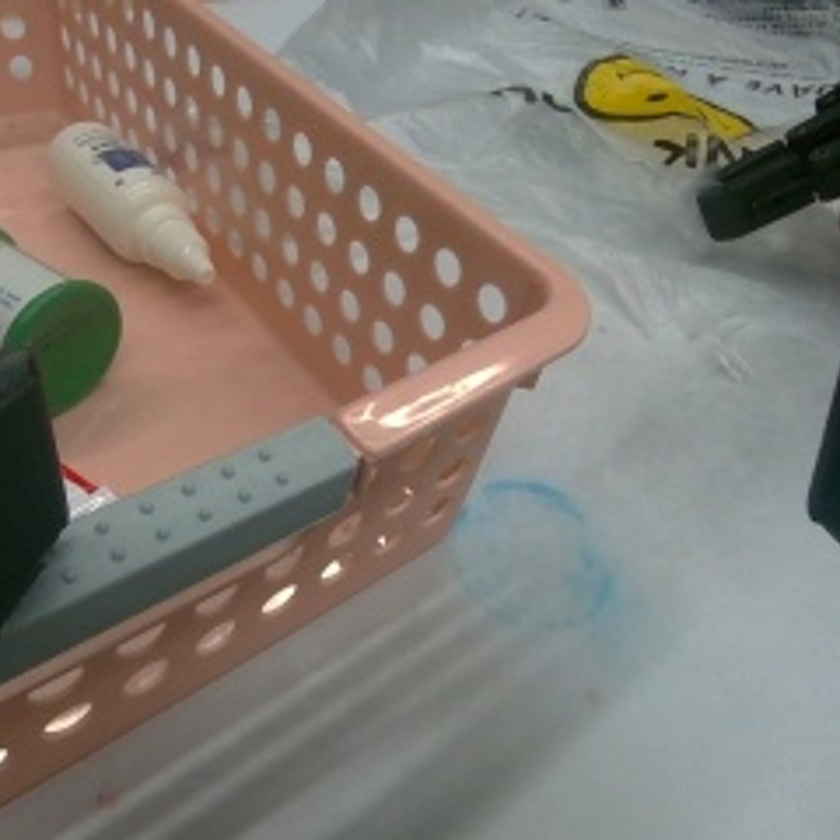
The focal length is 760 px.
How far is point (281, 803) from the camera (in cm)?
15.6
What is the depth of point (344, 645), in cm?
18.2
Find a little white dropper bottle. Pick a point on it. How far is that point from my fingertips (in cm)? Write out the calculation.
Where the fingertips would meet: at (433, 387), depth: about 10.8 cm
Little white dropper bottle: at (117, 190), depth: about 24.7 cm
Forward = object depth - fingertip depth = 24.7 - 10.8 = 13.9 cm
Right of the fingertips: about -9.7 cm
Down from the fingertips: about -7.1 cm
Straight-line distance = sqrt(forward^2 + right^2 + down^2) = sqrt(13.9^2 + (-9.7)^2 + (-7.1)^2) = 18.4 cm
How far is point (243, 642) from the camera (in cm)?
16.5
